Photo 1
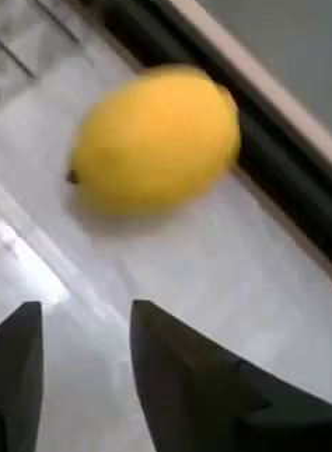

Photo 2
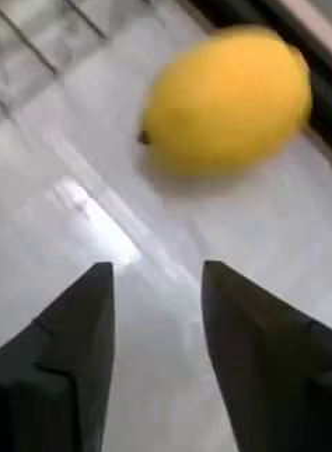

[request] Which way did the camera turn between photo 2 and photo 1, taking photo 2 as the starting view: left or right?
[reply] right
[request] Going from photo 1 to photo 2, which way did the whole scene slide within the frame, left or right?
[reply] right
